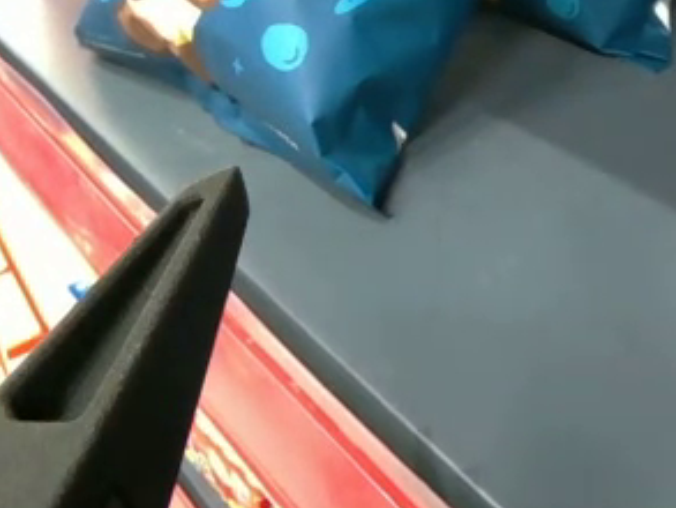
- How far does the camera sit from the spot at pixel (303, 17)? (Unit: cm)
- Roughly 27.9 centimetres from the viewpoint.
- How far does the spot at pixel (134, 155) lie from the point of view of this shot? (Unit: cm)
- It's 33.6 centimetres away.
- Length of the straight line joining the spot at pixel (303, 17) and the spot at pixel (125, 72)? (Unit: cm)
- Best guess: 14.7 centimetres.
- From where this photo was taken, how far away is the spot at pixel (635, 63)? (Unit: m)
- Looks like 0.365 metres.
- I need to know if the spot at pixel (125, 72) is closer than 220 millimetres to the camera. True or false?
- false
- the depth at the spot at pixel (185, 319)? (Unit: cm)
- Somewhere near 10.4 centimetres.
